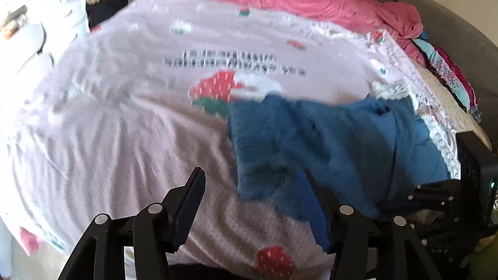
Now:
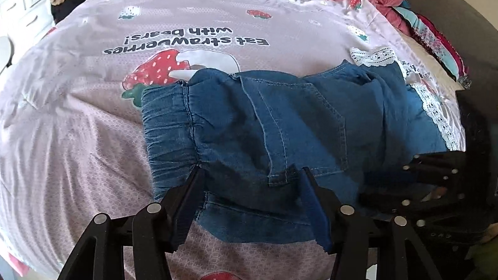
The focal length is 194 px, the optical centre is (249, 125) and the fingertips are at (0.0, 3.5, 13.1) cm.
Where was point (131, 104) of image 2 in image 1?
[202, 112]
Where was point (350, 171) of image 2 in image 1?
[368, 186]
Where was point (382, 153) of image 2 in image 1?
[391, 173]
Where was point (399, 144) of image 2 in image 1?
[405, 166]
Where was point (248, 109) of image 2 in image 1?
[307, 129]
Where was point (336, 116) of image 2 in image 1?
[360, 140]
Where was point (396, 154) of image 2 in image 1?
[402, 174]
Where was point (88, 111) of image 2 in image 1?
[160, 112]
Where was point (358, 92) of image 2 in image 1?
[377, 121]
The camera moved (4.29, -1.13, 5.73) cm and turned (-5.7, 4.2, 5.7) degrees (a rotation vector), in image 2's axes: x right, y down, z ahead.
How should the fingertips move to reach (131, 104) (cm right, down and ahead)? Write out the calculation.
In image 1: (202, 112)
Lens distortion: too large to triangulate
Depth by eye ≈ 17.1 cm
Right of the camera ≈ -12.1 cm
Down from the camera ≈ -2.1 cm
Offset = (right, down, depth) − fingertips = (-12.1, -2.1, 17.1) − (0.0, 3.5, 13.1) = (-12.1, -5.6, 4.0) cm
Between the fingers? no
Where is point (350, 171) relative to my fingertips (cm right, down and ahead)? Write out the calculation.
In image 1: (368, 186)
Lens distortion: too large to triangulate
Depth by eye ≈ 15.8 cm
Right of the camera ≈ 9.3 cm
Down from the camera ≈ 4.3 cm
Offset = (right, down, depth) − fingertips = (9.3, 4.3, 15.8) − (0.0, 3.5, 13.1) = (9.3, 0.8, 2.7) cm
Between the fingers? no
